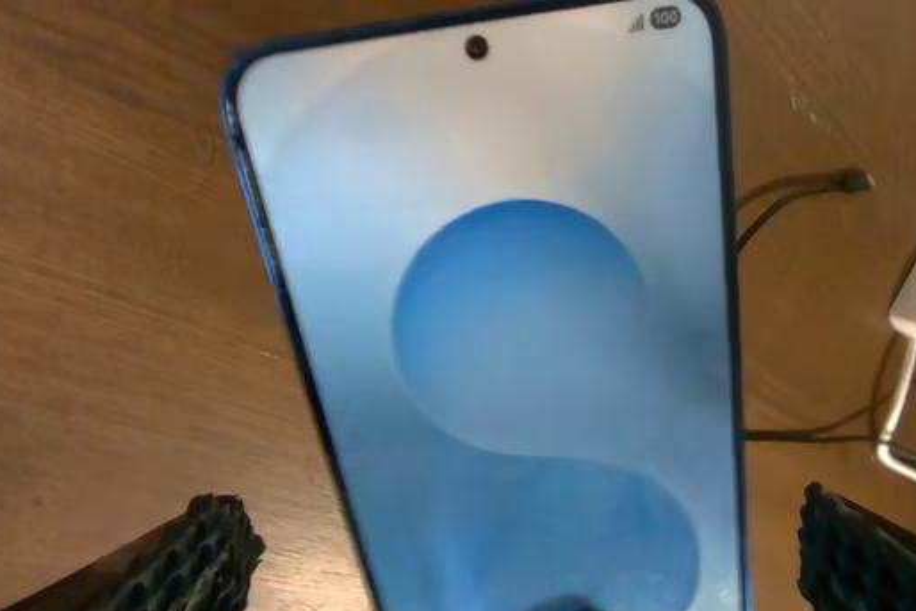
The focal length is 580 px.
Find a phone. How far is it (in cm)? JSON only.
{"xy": [482, 150], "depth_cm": 8.9}
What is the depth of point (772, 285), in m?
0.358
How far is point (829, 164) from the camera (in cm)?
35.0
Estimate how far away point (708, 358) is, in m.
0.106
